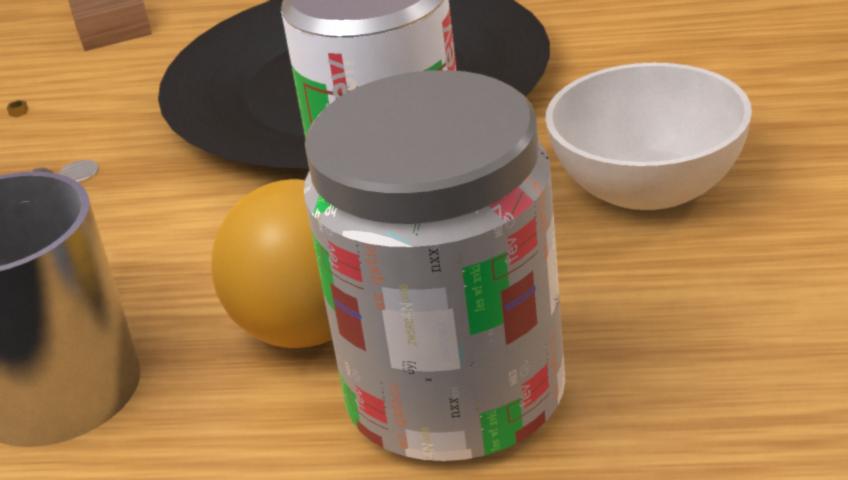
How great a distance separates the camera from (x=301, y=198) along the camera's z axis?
0.52 m

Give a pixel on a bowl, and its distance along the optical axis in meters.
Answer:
(649, 131), 0.634 meters

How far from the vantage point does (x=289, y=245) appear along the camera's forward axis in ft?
1.66

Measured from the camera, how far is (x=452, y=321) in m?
0.44

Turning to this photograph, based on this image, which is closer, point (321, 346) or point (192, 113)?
point (321, 346)

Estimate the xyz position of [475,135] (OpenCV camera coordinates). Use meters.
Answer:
(0.017, -0.034, 0.437)

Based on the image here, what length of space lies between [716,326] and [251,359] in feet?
0.61

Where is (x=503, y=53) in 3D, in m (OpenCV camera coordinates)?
(0.042, -0.098, 0.714)

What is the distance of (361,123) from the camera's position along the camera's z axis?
0.45m

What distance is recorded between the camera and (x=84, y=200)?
504mm

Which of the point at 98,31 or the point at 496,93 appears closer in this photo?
the point at 496,93

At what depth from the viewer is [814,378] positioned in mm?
500

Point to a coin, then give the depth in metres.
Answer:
[80,170], 0.682 metres

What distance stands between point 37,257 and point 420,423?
0.480ft

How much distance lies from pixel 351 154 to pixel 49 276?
0.13m

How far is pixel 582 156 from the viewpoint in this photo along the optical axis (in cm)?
57.1

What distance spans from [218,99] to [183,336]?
0.19 metres

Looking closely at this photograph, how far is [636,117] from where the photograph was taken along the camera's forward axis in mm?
635
